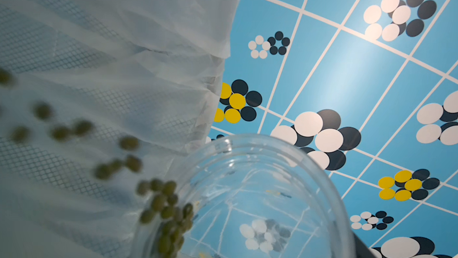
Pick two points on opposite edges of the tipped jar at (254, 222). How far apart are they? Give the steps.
Physical size ≈ 6.9 cm
Edge pixels: (153, 222), (348, 222)
Size in the image = 348 − 153 = 195 px
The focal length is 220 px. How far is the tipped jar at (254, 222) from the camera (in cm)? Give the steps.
Distance from the camera = focal length × physical size ÷ size in the image = 220 × 6.9 ÷ 195 = 7.8 cm
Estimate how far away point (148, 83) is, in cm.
16.7
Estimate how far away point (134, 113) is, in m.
0.173
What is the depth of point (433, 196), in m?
0.467
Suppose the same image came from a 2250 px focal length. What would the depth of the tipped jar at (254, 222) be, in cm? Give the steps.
Distance from the camera = focal length × physical size ÷ size in the image = 2250 × 6.9 ÷ 195 = 79.6 cm
